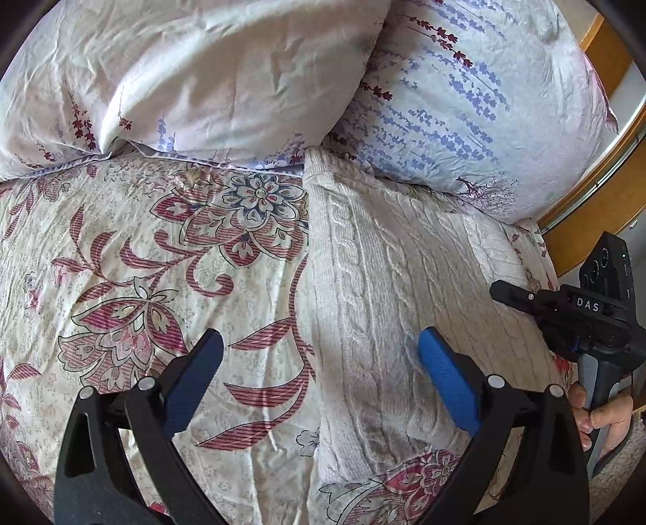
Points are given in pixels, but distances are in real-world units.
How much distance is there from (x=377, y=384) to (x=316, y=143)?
0.192m

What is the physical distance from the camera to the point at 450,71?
148 millimetres

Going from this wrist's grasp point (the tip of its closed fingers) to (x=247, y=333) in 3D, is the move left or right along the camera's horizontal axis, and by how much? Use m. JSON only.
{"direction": "left", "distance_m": 0.046}

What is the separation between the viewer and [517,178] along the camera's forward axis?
22.3 centimetres

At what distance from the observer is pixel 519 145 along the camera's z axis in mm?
183

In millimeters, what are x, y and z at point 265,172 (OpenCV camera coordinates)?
(-52, -83, 212)

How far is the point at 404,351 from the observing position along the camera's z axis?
0.387 ft

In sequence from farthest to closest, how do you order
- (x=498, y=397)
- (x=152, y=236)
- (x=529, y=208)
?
(x=529, y=208) → (x=152, y=236) → (x=498, y=397)

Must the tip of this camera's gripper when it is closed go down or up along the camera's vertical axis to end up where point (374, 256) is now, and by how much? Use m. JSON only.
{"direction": "up", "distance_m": 0.039}

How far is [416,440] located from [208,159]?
0.825 feet

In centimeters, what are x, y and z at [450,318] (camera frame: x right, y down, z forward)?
(8.6, 3.6, 14.7)

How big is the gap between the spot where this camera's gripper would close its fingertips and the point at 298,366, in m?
0.037

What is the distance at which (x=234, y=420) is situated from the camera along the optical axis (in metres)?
0.114

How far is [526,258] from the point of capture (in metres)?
0.335

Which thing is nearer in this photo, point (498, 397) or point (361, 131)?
point (498, 397)

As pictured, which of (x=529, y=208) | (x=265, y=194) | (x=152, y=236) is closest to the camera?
(x=152, y=236)

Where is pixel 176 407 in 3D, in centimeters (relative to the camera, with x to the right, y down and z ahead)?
(-4.8, 4.8, 6.1)

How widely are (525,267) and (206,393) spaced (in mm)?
463

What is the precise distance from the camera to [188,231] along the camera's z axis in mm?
165

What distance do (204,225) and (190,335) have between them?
0.084 meters

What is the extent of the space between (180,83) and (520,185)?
1.210 feet

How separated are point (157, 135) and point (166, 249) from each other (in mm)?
97

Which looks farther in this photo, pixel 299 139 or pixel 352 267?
pixel 299 139

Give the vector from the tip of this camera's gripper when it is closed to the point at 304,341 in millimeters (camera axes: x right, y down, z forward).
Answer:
(-11, 16, 26)

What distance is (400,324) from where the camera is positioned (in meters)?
0.128

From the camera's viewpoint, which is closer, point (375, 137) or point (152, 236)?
point (152, 236)

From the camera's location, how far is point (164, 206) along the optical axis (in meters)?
0.166
